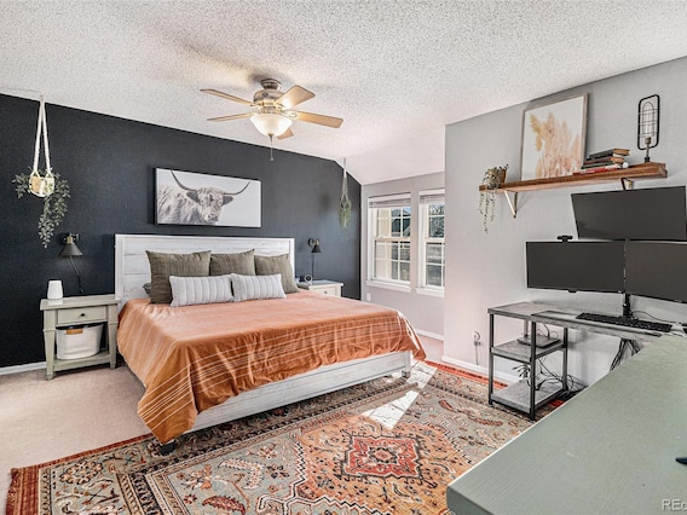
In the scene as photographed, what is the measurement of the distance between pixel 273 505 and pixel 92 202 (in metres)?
3.51

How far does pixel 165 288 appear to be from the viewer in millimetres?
3827

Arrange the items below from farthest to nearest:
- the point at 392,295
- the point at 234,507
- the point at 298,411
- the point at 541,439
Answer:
the point at 392,295 → the point at 298,411 → the point at 234,507 → the point at 541,439

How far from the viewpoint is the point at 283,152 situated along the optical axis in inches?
211

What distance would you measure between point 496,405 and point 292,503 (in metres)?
1.78

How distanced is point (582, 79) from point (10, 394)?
5.08 m

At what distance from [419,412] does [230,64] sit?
2.84 m

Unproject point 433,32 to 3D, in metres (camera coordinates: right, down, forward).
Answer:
(0.54, -1.35, 2.32)

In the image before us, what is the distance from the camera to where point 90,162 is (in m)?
3.98

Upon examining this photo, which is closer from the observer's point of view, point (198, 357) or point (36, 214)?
point (198, 357)

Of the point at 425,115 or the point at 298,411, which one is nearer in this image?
the point at 298,411

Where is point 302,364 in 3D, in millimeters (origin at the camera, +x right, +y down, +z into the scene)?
(-290, 773, 2833)

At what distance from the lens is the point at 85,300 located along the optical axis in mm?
3679

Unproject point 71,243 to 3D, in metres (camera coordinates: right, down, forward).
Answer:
(-2.54, -0.13, 3.74)

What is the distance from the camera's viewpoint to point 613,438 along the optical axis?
2.41 ft

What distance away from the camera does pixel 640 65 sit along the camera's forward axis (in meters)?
2.66

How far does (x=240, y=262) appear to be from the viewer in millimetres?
4422

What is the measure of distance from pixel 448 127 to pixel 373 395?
2.71 m

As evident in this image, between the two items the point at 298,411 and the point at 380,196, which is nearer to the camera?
the point at 298,411

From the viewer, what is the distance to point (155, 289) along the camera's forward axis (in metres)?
3.81

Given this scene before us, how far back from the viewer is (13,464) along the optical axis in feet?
7.30

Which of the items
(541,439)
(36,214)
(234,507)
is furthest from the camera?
(36,214)

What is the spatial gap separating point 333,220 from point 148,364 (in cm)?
371
